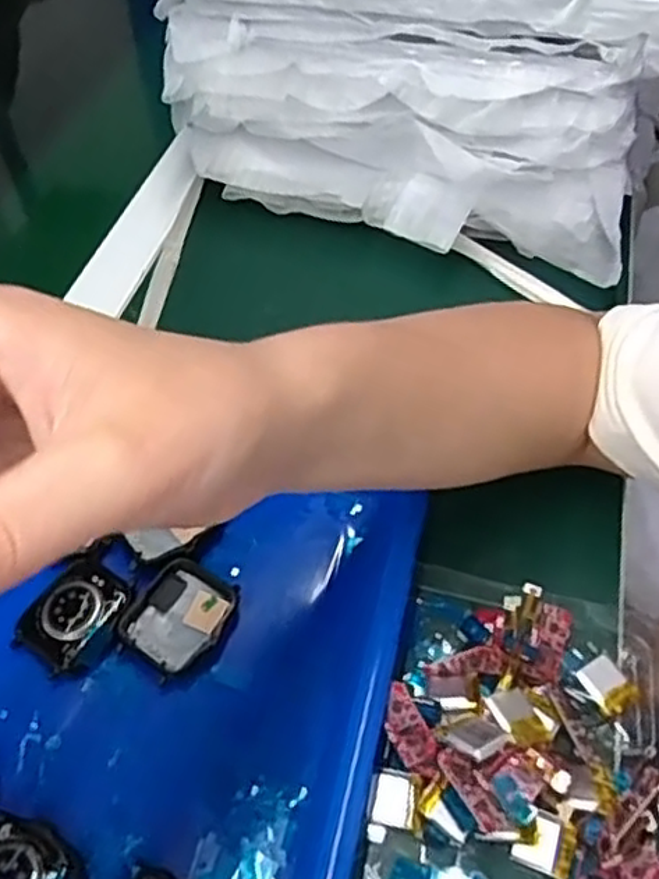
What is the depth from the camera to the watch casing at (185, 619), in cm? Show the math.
Edge pixels: (218, 577), (148, 666)
Physical size across the view ≈ 4.7 cm
Size in pixels = √((218 - 148)² + (666 - 577)²) = 113 px
Focal length ≈ 820 px
Depth = focal length × physical size / size in pixels = 820 × 4.7 / 113 = 34.1 cm
